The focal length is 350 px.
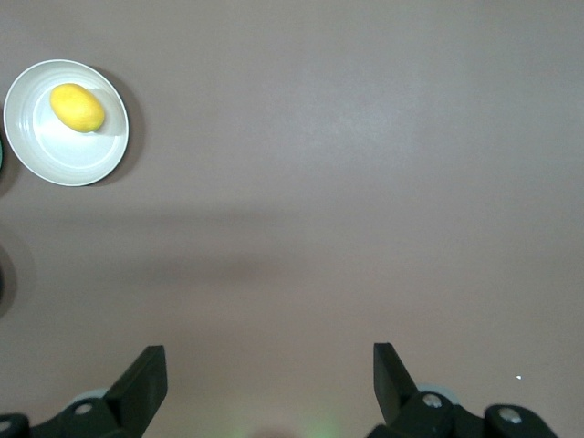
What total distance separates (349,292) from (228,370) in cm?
27.4

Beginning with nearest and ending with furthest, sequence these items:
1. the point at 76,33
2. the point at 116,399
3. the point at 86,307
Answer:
the point at 116,399
the point at 76,33
the point at 86,307

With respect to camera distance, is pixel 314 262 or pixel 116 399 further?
pixel 314 262

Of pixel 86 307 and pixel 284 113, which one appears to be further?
pixel 86 307

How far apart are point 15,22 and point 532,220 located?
0.928 metres

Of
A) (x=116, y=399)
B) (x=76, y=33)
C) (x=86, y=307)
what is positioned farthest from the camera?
(x=86, y=307)

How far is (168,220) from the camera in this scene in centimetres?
61.9

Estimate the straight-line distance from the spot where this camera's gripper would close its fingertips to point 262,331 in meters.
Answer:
0.516

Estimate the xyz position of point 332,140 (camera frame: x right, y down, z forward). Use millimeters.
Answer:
(65, -135, 598)

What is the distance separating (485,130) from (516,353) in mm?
424

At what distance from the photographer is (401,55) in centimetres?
57.5

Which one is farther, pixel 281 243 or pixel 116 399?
pixel 281 243

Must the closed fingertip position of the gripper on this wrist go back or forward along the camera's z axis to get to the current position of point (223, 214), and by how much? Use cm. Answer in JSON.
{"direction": "forward", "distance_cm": 45.4}

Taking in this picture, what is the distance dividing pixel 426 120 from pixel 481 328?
39.6 centimetres

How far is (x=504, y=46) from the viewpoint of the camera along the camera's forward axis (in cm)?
57.4

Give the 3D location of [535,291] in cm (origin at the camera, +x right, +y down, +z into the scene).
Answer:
(44.5, 13.1, 64.6)

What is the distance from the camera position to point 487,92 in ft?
1.923

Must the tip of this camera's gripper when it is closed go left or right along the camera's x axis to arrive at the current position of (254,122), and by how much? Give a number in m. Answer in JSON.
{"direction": "left", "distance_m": 0.056}

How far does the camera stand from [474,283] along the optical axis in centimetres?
64.2

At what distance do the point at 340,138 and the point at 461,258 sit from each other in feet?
1.007

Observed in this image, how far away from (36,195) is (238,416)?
1.808 feet

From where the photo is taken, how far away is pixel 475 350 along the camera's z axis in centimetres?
66.5

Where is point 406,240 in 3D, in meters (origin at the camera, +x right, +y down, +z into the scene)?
(0.200, 0.035, 0.628)

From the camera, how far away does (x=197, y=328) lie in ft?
2.144

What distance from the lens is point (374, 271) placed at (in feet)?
2.090

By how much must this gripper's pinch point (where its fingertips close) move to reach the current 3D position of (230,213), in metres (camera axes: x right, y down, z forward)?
(-0.100, -0.073, 0.454)

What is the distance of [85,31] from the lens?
566 mm
